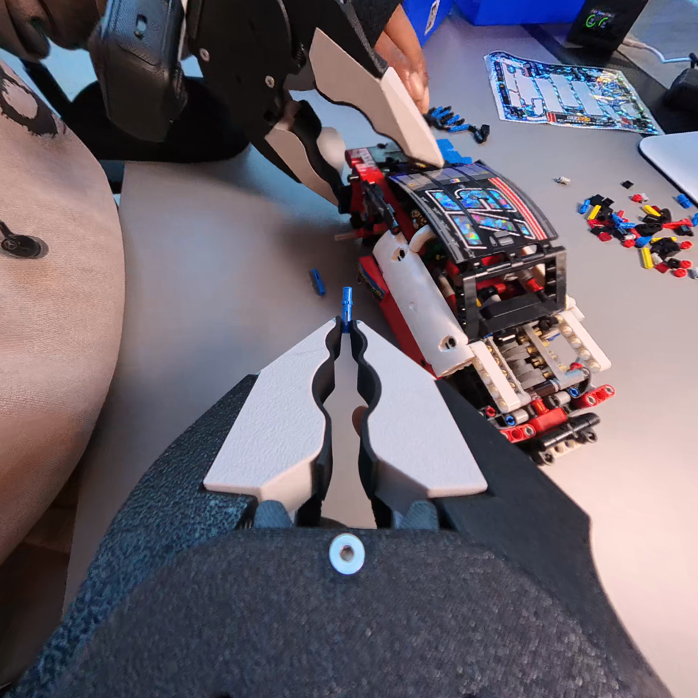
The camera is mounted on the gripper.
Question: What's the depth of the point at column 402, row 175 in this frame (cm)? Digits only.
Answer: 18.7

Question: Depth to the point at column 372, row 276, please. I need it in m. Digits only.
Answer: 0.201

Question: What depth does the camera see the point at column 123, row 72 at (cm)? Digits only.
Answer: 11.6

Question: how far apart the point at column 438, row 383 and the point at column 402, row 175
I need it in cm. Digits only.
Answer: 15.4

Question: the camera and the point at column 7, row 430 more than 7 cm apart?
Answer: yes

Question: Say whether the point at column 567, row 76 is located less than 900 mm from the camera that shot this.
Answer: yes

